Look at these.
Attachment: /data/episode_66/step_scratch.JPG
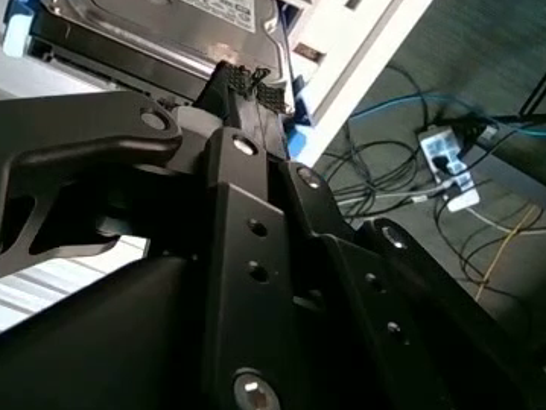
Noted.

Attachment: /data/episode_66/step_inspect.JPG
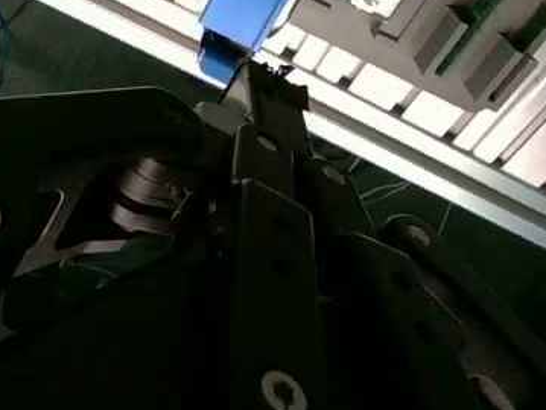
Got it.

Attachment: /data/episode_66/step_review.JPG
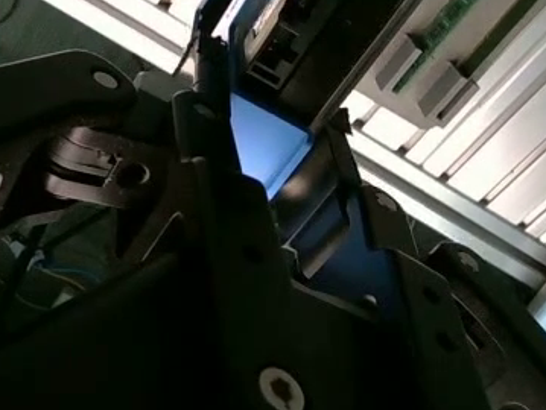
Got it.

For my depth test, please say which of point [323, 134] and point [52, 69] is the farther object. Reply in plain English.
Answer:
point [323, 134]
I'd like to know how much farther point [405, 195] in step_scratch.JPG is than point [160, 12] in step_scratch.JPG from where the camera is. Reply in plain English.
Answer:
1.257 m.
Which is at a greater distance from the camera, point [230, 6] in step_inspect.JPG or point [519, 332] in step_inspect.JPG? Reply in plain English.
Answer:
That's point [230, 6] in step_inspect.JPG.
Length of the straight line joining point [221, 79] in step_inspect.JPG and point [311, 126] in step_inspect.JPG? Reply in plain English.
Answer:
Approximately 0.202 m.
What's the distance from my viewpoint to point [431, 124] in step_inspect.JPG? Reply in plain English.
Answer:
Point [431, 124] in step_inspect.JPG sits about 0.391 m away.
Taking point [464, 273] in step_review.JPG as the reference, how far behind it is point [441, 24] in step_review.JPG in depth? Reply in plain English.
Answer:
by 0.247 m
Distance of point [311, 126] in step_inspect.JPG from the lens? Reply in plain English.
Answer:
0.389 m from the camera.
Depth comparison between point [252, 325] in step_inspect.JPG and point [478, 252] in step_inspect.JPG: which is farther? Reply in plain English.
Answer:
It would be point [478, 252] in step_inspect.JPG.
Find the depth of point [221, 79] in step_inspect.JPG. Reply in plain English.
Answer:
Roughly 0.191 m.
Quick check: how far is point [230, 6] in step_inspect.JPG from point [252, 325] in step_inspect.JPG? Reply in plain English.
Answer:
About 0.128 m, straight-line.
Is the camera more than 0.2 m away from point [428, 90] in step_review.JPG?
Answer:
Yep.
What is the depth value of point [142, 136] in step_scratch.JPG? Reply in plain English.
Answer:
Maybe 0.105 m.
